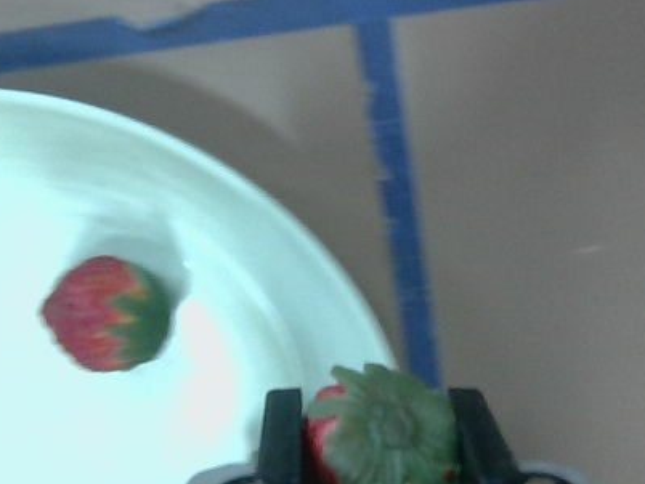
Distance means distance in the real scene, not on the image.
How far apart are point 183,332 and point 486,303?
0.290ft

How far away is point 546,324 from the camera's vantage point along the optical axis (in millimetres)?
219

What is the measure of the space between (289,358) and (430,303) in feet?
0.144

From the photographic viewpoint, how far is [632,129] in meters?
0.197

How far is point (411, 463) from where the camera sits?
136 mm

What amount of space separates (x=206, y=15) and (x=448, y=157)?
7.3 centimetres

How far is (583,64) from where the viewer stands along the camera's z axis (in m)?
0.191

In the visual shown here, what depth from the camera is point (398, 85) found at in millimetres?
196

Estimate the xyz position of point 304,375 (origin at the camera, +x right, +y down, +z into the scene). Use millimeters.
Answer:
(-5, 39, 216)

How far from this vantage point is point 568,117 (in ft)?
0.644

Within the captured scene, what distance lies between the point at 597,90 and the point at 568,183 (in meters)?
0.025

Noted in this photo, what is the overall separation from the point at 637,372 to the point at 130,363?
0.147m

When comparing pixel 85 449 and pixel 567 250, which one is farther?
pixel 85 449

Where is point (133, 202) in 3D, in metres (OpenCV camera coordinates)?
(-0.051, -0.011, 0.202)

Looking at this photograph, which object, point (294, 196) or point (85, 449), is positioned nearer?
point (294, 196)

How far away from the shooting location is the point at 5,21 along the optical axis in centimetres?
19.5

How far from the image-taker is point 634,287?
21.3 cm

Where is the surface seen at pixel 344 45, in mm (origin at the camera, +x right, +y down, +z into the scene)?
(6, -50, 192)

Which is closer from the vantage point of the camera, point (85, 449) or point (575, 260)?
point (575, 260)

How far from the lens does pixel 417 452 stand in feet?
0.450

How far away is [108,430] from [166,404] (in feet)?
0.071
